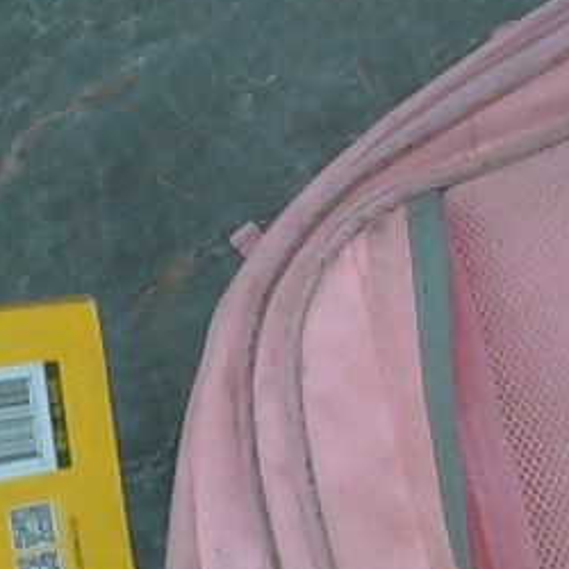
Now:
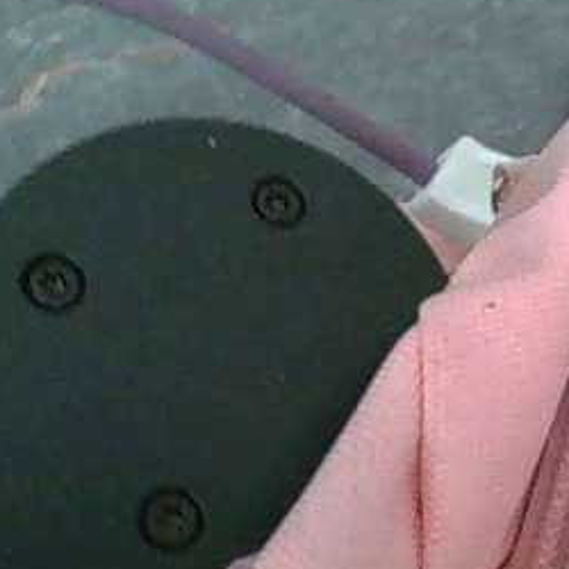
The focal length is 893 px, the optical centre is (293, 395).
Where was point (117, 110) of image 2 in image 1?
[86, 150]
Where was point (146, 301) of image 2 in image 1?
moved
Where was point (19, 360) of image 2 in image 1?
moved
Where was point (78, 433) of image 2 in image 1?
moved
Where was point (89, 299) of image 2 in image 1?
moved
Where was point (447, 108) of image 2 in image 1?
[392, 47]
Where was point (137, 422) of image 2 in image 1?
moved
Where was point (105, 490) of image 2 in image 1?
moved
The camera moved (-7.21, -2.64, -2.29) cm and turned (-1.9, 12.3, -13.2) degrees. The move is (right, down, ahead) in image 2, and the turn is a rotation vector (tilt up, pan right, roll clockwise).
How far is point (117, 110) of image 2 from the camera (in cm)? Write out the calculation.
Match in image 1: (86, 150)
Lens distortion: small
With the camera's turn undone = (86, 150) rotated by (1.9, -12.3, 13.2) degrees = (-59, 32)
Disparity in x = -59 - 117 = -176 px
Pixels from centre = -59 - 293 = -352 px
Depth = (focal length · move right - pixels from centre · move ahead) / disparity = (893 · (-7.21) - (-352) · (-2.29)) / (-176) = (-6438.53 - 806.08) / (-176) = -7244.61 / (-176) = 41.2 cm
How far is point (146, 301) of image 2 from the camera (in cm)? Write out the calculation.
Match in image 1: it moved, so can't triangulate
Depth ≈ 9.2 cm
